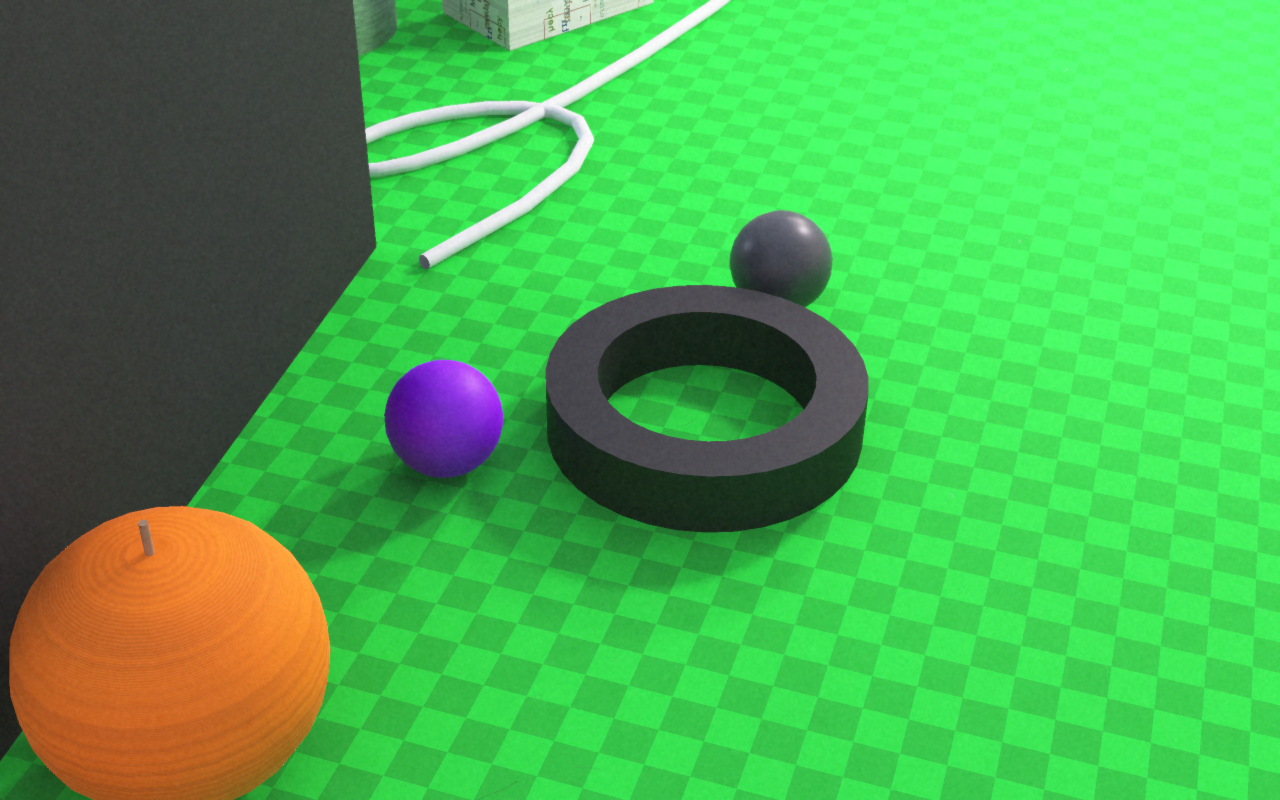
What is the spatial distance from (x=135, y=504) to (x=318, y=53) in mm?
181

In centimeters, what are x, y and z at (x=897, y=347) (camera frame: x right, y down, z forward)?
(9.8, -2.0, 63.0)

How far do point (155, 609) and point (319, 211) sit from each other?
0.24 m

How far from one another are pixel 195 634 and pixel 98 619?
0.95 inches

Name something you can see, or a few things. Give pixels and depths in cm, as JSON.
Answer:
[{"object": "ball", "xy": [782, 257], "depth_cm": 62.0}]

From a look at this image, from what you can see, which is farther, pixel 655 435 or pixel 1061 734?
pixel 655 435

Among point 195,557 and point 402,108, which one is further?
point 402,108

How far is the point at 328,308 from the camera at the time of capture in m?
0.64

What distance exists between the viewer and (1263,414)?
23.62 inches

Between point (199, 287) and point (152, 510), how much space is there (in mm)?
114

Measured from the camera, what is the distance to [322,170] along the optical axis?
61.6 cm

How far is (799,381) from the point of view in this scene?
0.60 m

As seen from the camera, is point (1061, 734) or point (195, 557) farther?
point (1061, 734)

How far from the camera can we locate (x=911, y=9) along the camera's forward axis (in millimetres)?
879

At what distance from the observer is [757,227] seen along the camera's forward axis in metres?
0.63

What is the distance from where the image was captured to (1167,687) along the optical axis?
492 mm

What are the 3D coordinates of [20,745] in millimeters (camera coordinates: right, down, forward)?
(-175, 98, 468)

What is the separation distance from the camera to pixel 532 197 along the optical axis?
0.70 meters
